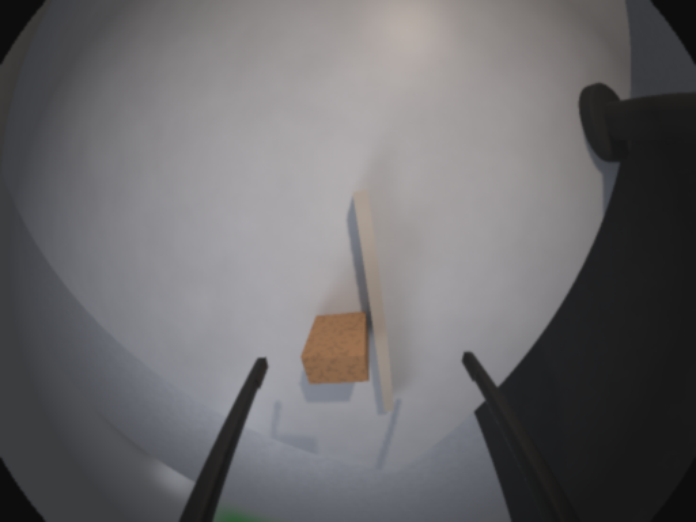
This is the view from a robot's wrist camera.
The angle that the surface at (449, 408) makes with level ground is 0 degrees.
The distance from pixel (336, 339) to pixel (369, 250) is 7 centimeters.
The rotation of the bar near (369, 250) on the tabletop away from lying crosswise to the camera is 81 degrees.
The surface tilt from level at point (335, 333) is 90 degrees.
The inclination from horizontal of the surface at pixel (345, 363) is 1 degree.
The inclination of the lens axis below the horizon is 73 degrees.
